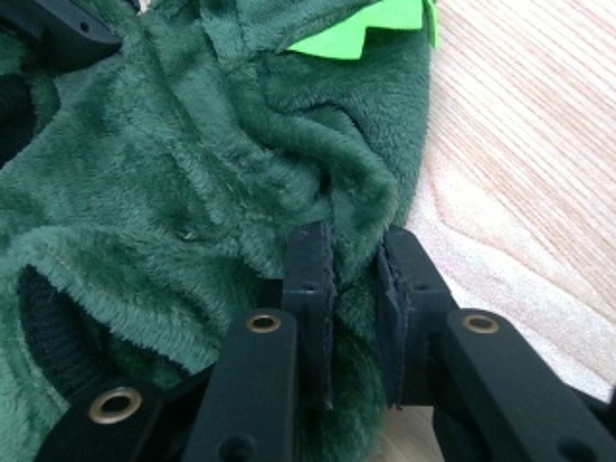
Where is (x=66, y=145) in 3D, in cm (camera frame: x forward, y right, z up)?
(9.3, -5.4, 1.9)

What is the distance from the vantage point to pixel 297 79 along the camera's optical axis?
0.344 feet

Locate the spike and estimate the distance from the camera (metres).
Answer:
(359, 29), 0.099 metres

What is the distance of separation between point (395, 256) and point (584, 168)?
0.07 m

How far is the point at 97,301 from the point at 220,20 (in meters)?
0.09

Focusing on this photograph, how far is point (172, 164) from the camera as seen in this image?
0.09 metres

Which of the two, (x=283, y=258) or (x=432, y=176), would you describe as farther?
(x=432, y=176)

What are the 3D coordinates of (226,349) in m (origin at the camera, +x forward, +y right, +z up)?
(0.061, -0.012, -0.017)

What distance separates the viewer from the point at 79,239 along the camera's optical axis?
0.08 m

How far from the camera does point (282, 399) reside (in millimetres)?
52

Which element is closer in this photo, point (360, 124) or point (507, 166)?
point (360, 124)

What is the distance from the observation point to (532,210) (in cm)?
11.5

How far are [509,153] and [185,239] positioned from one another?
3.72 inches

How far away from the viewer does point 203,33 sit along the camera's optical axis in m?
0.13

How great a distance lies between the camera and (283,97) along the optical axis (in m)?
0.10

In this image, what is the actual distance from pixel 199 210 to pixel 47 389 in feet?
0.14

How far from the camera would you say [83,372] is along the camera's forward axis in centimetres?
7.4

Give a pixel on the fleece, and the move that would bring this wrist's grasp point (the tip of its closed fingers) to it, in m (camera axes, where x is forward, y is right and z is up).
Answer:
(145, 193), offset (-0.024, -0.045, 0.014)

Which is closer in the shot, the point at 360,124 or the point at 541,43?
the point at 360,124
